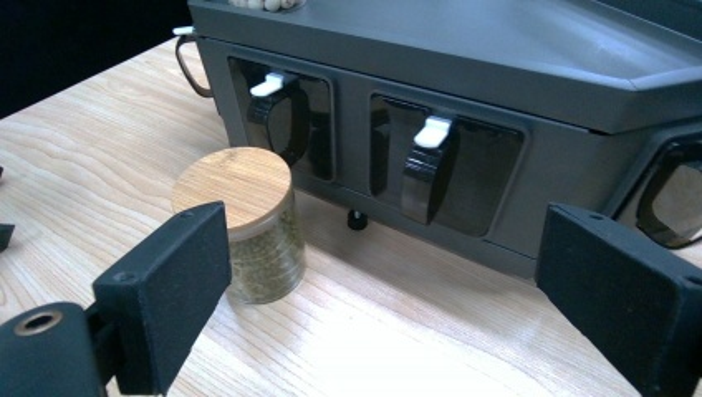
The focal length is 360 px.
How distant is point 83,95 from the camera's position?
1.474ft

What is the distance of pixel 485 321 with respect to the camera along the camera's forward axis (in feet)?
0.759

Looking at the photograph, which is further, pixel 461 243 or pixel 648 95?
pixel 461 243

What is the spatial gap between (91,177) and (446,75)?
0.339 metres

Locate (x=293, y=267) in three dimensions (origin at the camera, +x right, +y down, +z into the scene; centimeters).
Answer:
(-3.7, 4.5, 23.7)

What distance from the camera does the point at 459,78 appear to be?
170 millimetres

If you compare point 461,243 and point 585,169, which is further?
point 461,243

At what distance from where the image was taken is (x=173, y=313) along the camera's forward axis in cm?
7.0

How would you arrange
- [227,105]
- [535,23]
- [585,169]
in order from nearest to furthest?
[585,169]
[535,23]
[227,105]

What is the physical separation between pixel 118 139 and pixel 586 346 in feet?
1.483

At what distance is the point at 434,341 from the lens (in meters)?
0.223

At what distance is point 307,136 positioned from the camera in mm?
246

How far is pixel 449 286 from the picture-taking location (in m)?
0.249

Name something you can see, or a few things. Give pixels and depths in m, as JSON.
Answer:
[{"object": "dark tray stand", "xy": [497, 100], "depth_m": 0.167}]

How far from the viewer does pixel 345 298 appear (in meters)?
0.246

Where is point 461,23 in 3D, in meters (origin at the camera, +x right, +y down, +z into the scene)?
(0.077, -0.121, 0.247)

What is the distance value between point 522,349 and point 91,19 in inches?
53.20

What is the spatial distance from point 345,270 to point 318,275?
1.9 centimetres
